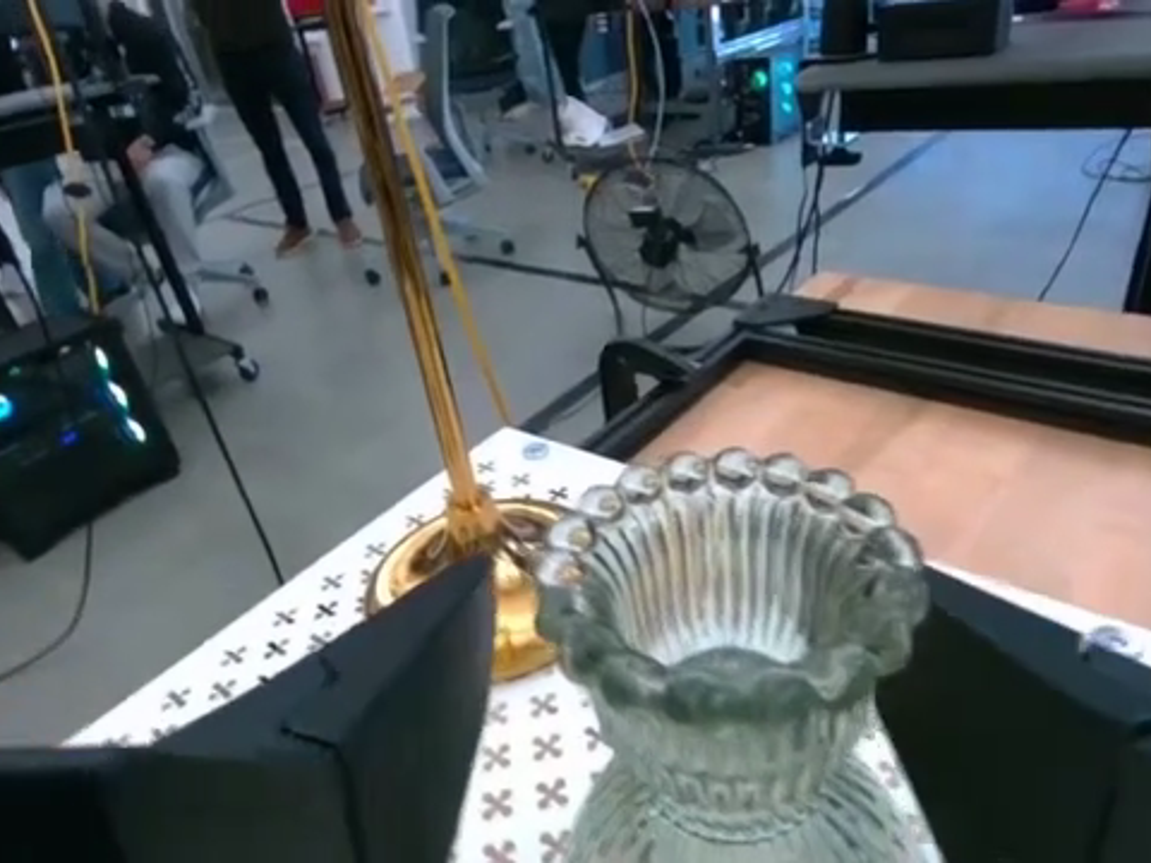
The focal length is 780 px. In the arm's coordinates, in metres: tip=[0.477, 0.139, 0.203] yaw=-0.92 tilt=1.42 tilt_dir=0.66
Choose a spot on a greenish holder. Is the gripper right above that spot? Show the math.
Greenish holder: pixel (720, 648)
Where the gripper would land: (665, 574)
Offset right in the image ≈ 0.007 m
Offset up in the image ≈ -0.011 m
Image right, in the arm's axes = (cos(yaw), sin(yaw)) = (cos(-0.92), sin(-0.92)) = (0.606, -0.796)
Image up, in the arm's axes = (-sin(yaw), cos(yaw)) = (0.796, 0.606)
Move = offset right × image right + offset up × image up = 0.007 × (0.606, -0.796) + (-0.011) × (0.796, 0.606) = (-0.005, -0.012) m
Goal = tip + move = (0.477, 0.139) + (-0.005, -0.012) = (0.472, 0.127) m
Length of the move = √((-0.005)² + (-0.012)²) = 0.013 m
Lined up (within 0.02 m)? 0.013 < 0.02, so yes
